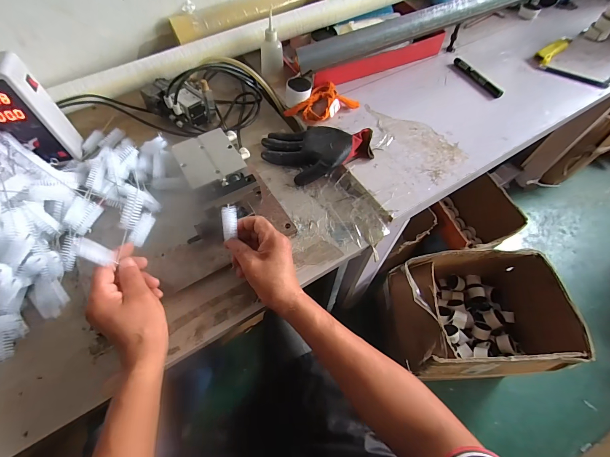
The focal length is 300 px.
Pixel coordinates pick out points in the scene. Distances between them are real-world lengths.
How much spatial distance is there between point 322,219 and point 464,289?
0.822 meters

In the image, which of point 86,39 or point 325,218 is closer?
point 325,218

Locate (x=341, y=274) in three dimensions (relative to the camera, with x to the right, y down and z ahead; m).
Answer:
(0.082, 0.104, 0.671)

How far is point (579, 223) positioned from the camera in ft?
4.659

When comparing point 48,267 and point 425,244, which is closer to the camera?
point 48,267

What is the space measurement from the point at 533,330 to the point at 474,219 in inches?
19.17

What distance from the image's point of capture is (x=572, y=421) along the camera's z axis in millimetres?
1006

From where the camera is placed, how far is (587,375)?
101.7 centimetres

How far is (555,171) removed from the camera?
1.408 metres

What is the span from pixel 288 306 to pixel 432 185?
339mm

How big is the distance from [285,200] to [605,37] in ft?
3.275

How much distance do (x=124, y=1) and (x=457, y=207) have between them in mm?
1323

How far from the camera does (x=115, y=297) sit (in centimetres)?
33.8

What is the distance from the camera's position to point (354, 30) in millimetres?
640

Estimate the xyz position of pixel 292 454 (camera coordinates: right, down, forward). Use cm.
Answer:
(-1.9, 34.9, 46.4)

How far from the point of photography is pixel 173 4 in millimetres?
635

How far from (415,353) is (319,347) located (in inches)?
23.25

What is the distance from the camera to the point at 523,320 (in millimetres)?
975

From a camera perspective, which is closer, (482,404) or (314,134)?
(314,134)

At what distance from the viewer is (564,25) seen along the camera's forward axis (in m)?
0.856

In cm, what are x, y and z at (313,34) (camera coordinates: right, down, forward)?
(2.1, -47.0, 72.7)

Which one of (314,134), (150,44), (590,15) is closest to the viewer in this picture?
(314,134)

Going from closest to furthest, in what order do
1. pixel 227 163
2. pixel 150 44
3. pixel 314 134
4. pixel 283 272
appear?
pixel 283 272
pixel 227 163
pixel 314 134
pixel 150 44
